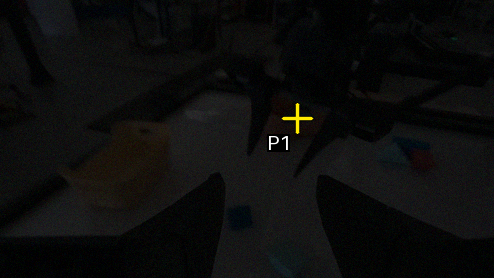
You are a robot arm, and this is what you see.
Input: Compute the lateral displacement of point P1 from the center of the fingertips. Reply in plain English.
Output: Seen from the wrist camera, point P1 is offset from the fingertips by 0.090 m to the right.
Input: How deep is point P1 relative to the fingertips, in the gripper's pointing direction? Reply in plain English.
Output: The along-axis distance from the fingertips to point P1 works out to 0.414 m.
